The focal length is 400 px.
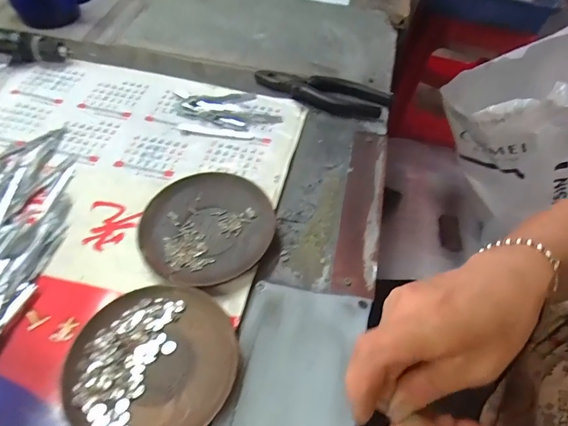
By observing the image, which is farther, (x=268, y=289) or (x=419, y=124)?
(x=419, y=124)

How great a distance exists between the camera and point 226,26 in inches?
23.84

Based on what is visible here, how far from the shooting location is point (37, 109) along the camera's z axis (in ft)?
1.541

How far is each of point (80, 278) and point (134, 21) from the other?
415 millimetres

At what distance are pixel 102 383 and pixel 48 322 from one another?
3.02 inches

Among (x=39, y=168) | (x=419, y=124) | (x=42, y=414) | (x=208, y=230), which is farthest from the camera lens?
(x=419, y=124)

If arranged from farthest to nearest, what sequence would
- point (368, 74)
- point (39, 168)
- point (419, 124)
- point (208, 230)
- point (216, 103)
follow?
point (419, 124) > point (368, 74) > point (216, 103) > point (39, 168) > point (208, 230)

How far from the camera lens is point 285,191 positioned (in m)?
0.399

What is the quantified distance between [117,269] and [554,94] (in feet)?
2.357

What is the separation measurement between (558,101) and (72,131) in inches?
29.10

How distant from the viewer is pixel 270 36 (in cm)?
57.7

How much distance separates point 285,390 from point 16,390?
0.620 feet

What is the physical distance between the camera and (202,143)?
44.2cm

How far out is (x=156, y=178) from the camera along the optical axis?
410mm

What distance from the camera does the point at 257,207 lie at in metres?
0.374

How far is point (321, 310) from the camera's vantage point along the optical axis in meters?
0.318

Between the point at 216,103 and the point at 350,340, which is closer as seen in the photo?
the point at 350,340

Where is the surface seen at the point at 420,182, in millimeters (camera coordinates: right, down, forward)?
(386, -85, 1117)

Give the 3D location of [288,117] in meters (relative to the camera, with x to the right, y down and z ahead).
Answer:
(0.006, -0.111, 0.468)

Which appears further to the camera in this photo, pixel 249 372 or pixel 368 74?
pixel 368 74

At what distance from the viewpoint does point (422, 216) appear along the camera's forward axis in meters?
1.085

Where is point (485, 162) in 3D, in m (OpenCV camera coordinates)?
(0.434, -0.109, 0.847)

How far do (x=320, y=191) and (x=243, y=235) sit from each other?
0.094m
